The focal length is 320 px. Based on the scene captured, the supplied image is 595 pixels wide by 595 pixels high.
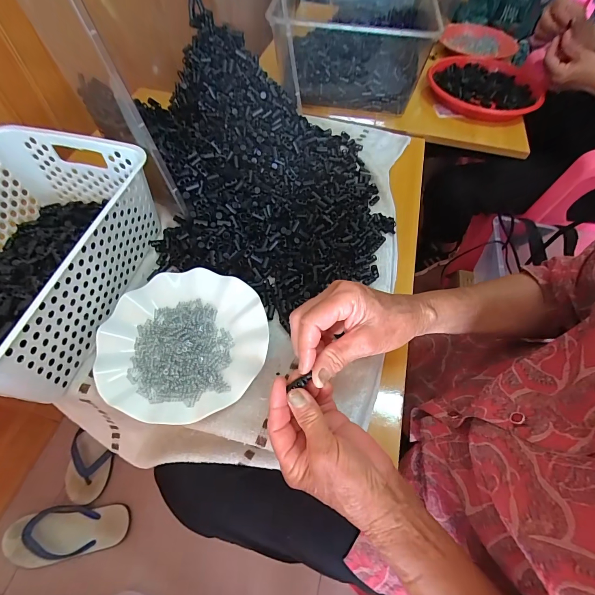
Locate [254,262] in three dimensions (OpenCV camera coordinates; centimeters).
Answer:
(-5.7, -4.6, 43.7)

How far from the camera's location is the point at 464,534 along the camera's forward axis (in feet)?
1.005

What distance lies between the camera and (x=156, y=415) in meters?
0.321

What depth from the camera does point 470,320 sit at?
33.4cm

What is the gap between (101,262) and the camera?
0.357 m

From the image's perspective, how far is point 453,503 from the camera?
0.320m

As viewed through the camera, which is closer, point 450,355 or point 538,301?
point 538,301

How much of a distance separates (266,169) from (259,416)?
1.129 feet

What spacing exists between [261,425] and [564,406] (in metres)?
0.278

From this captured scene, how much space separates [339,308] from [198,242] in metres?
0.228

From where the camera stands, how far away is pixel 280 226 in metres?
0.465

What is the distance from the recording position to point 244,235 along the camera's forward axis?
45.1cm

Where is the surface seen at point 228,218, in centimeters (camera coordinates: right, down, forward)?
(-9.2, -10.4, 44.1)

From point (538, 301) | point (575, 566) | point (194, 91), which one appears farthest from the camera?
point (194, 91)

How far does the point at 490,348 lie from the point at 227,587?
710mm

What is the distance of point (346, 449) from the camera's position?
26.3cm

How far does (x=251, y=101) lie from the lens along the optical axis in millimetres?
513

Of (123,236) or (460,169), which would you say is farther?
(460,169)

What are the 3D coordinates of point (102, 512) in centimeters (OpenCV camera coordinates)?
(-41.7, 46.2, 68.6)

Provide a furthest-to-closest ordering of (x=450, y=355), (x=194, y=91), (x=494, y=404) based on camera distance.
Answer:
(x=194, y=91)
(x=450, y=355)
(x=494, y=404)

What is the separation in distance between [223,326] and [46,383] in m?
0.181

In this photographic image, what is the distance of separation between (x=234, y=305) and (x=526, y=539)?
339mm
